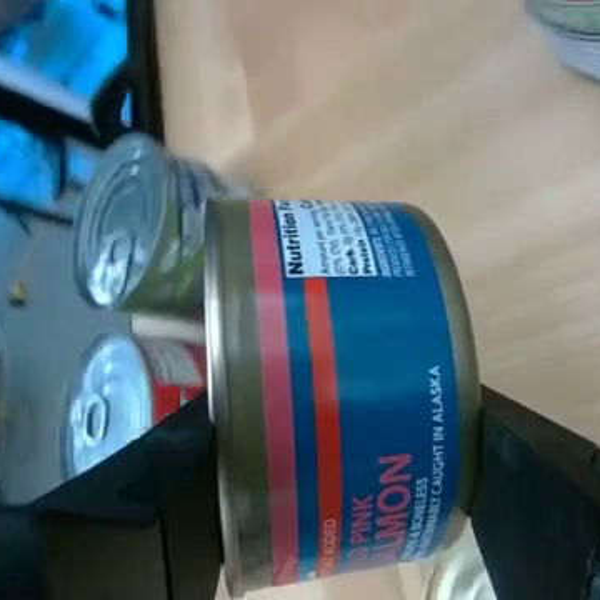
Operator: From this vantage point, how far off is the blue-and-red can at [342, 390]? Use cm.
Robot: 8.5 centimeters.
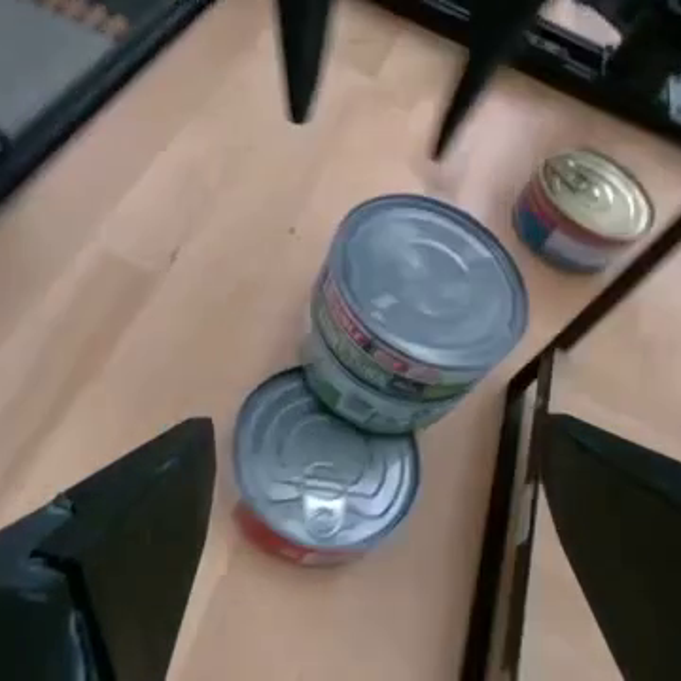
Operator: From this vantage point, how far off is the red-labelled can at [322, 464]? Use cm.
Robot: 26.6 centimeters.
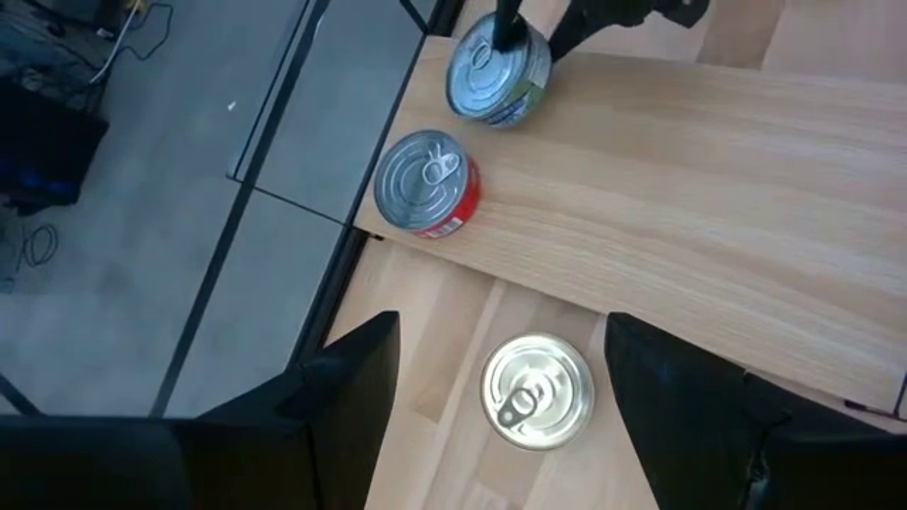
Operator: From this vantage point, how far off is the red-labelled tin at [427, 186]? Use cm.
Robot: 36.8 centimeters.
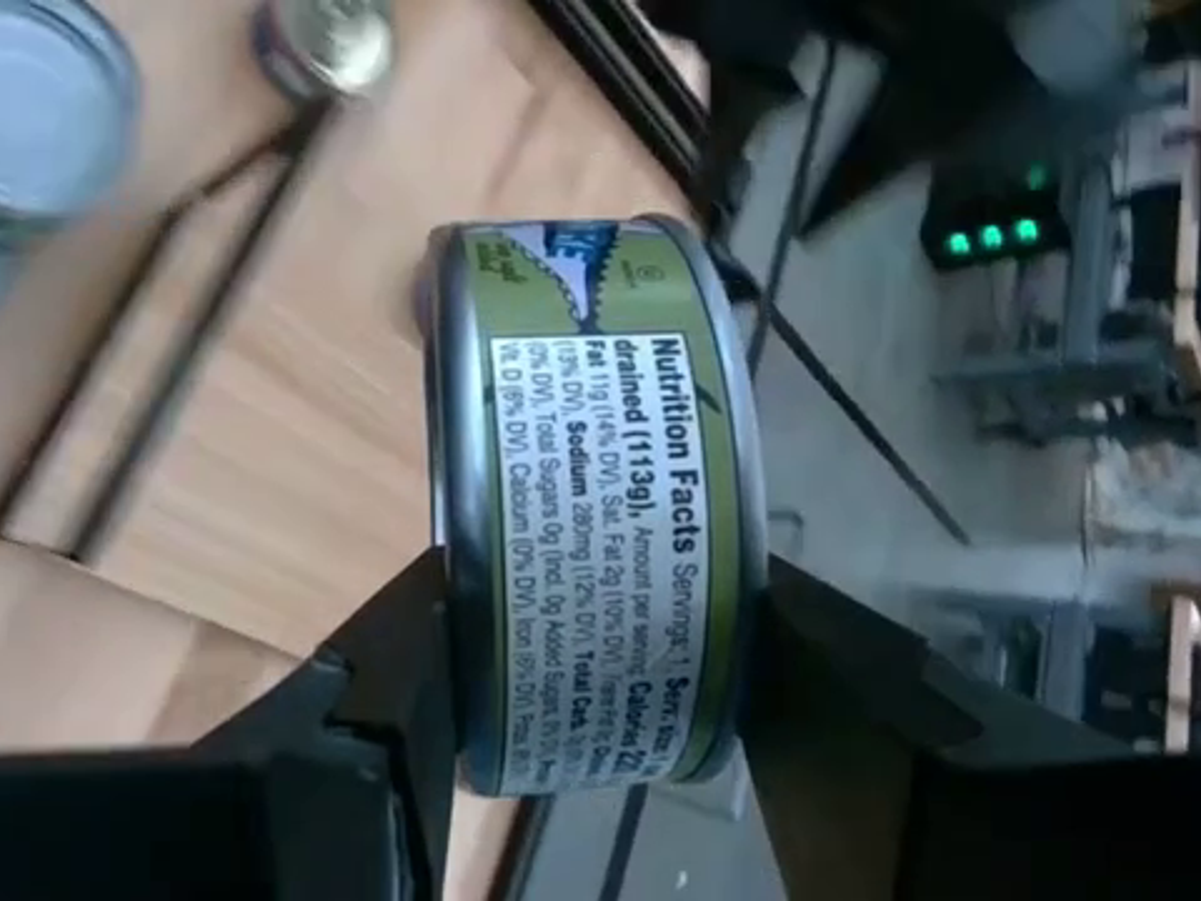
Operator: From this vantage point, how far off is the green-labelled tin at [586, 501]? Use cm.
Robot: 8.8 centimeters.
